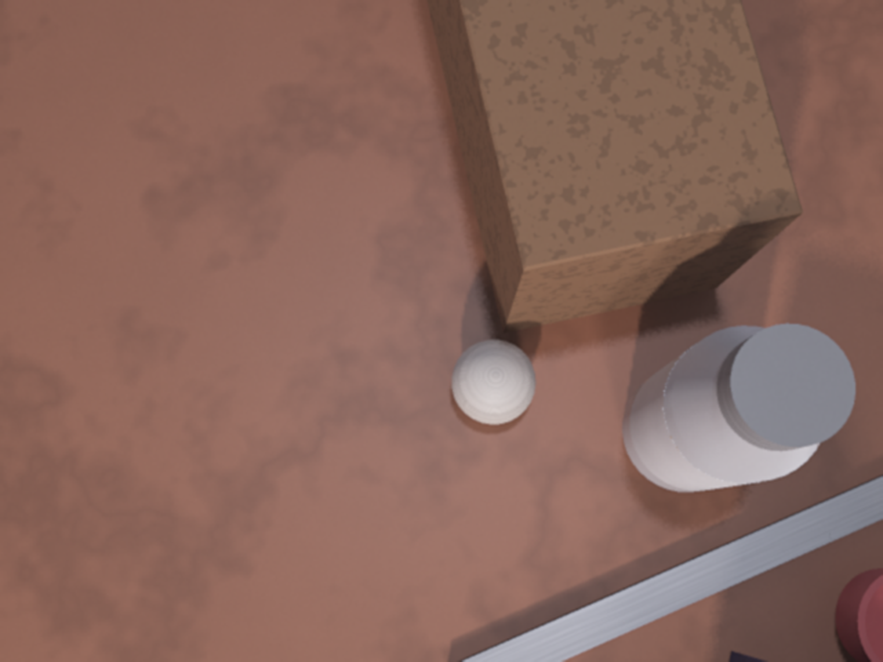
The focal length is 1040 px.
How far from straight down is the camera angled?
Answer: 11°
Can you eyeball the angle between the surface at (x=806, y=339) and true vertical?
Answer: 90°
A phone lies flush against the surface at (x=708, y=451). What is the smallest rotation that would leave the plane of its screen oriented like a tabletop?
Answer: 70°
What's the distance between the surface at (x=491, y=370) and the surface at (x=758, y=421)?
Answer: 4.2 inches
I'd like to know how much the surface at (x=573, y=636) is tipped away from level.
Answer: 0°
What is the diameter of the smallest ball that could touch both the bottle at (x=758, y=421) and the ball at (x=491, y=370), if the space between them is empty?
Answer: 1.3 inches
